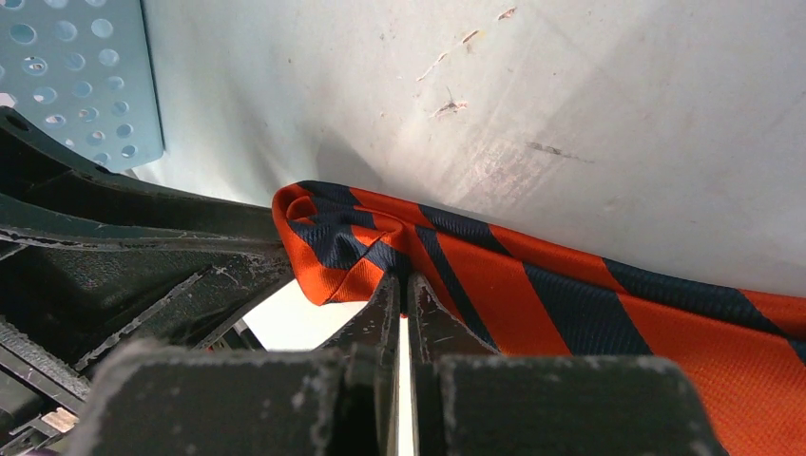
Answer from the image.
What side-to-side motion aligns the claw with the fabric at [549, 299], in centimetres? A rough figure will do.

right: 4 cm

